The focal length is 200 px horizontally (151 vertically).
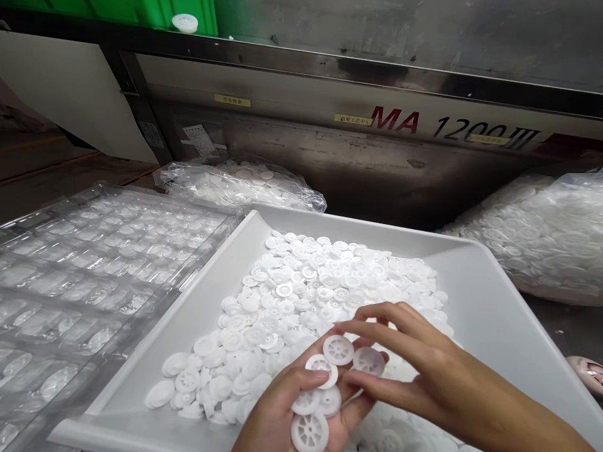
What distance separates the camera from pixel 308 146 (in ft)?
1.517

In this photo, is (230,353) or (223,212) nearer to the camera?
(230,353)

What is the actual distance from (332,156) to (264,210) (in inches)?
9.38

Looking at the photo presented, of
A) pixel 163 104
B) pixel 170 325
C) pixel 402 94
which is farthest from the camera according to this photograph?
pixel 163 104

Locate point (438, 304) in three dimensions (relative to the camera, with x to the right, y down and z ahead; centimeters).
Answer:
(24.3, 18.4, 35.7)

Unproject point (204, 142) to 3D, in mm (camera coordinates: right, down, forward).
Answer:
(-232, -264, 481)

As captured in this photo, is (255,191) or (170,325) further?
(255,191)

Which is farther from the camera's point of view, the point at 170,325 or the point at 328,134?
the point at 328,134

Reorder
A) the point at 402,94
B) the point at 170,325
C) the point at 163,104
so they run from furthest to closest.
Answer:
the point at 163,104 > the point at 402,94 > the point at 170,325

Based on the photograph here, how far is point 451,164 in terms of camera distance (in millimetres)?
459

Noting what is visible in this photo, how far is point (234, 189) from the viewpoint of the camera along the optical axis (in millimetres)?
429

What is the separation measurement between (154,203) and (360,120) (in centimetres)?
46.6

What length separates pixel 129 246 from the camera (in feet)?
1.097

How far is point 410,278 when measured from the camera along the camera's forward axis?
39.2 cm

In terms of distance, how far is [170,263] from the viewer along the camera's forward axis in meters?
0.318

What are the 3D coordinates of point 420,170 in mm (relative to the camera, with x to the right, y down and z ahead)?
(281, -174, 474)

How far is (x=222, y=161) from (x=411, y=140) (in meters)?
0.435

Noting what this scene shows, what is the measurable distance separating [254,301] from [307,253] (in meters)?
0.152

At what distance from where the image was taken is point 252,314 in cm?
30.6

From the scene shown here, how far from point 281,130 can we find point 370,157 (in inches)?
8.51

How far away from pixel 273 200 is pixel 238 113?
10.04 inches

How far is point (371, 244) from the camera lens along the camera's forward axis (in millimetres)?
443

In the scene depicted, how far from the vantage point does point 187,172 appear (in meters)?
0.408
